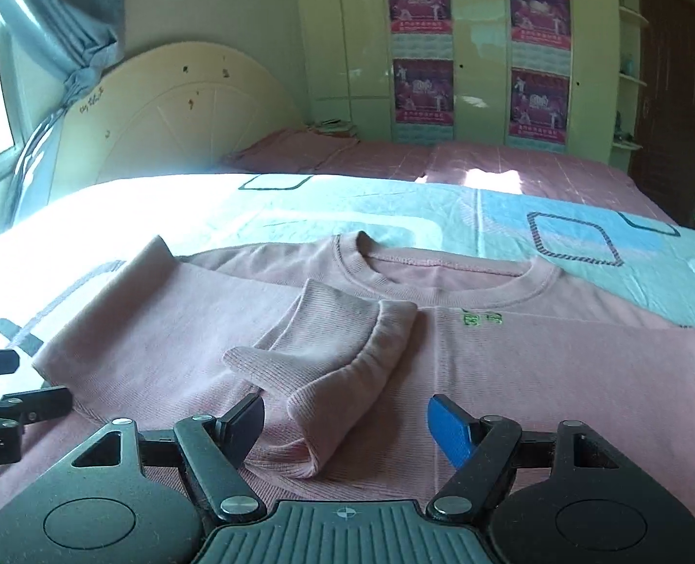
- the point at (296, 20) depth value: 2.006m
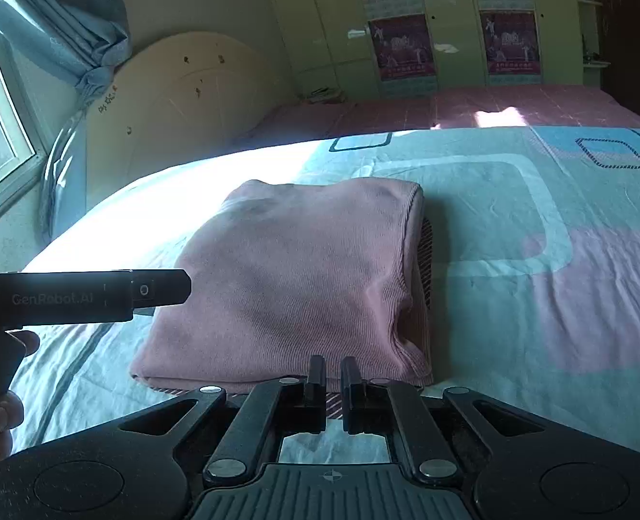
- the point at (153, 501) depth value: 0.043m
